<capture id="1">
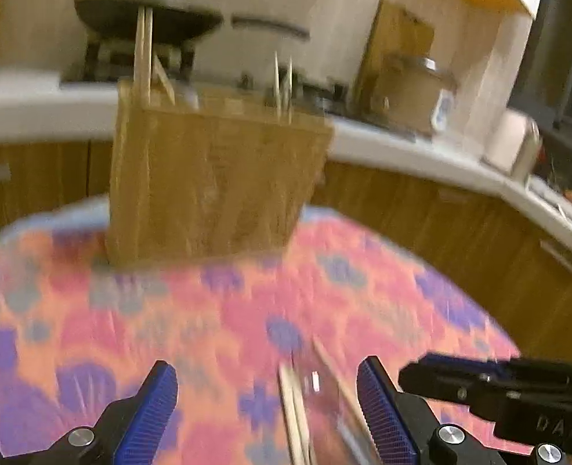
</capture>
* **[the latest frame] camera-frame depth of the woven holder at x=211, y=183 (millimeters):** 277
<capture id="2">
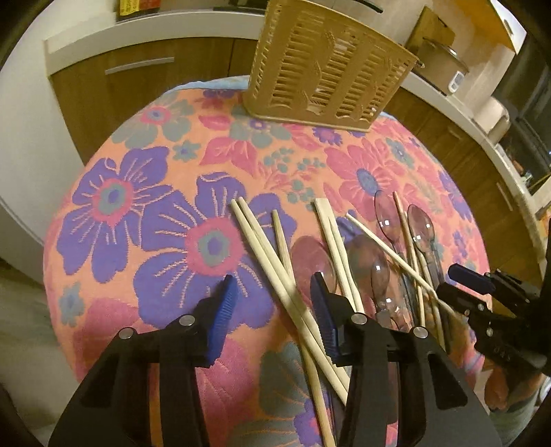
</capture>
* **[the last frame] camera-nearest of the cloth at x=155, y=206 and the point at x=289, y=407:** point at x=289, y=407
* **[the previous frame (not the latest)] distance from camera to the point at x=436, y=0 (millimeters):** 1185
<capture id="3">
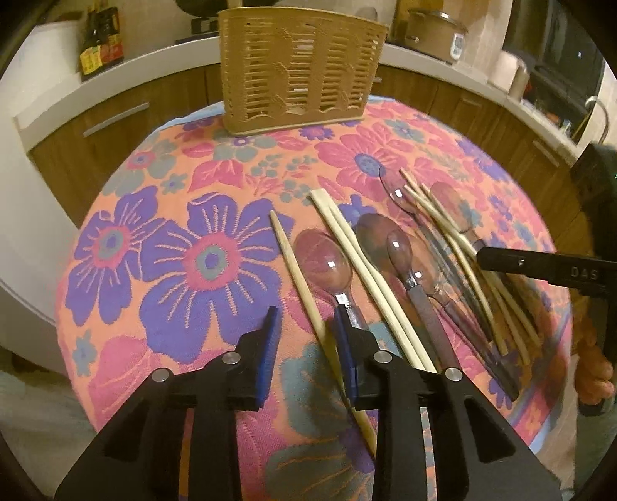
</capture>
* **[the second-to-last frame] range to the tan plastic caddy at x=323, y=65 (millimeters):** 165
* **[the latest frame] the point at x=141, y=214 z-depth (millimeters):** 158
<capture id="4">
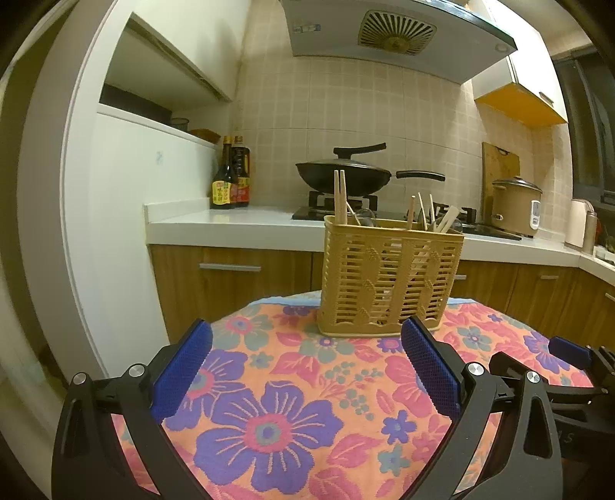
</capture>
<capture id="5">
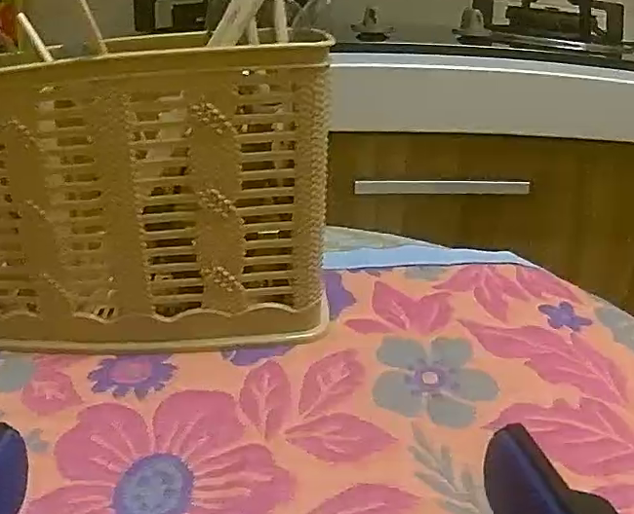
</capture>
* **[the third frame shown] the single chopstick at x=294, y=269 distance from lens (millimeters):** 147
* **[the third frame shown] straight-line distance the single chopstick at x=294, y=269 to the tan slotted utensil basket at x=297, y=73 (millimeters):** 201
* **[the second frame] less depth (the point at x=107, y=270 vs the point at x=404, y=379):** point at x=404, y=379
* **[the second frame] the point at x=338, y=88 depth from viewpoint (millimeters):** 195
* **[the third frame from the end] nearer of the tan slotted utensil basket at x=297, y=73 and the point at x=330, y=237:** point at x=330, y=237
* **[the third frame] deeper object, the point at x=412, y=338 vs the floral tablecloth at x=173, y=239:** floral tablecloth at x=173, y=239
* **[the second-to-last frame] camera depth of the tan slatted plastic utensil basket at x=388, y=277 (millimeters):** 272
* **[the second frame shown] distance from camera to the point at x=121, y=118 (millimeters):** 324
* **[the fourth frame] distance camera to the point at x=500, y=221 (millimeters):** 784
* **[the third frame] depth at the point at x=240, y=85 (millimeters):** 183
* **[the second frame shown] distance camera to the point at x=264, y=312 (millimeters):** 127
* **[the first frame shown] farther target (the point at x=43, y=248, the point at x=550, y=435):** point at x=43, y=248
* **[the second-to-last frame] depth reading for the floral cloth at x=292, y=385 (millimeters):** 211
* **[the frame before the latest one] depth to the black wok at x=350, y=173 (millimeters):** 628
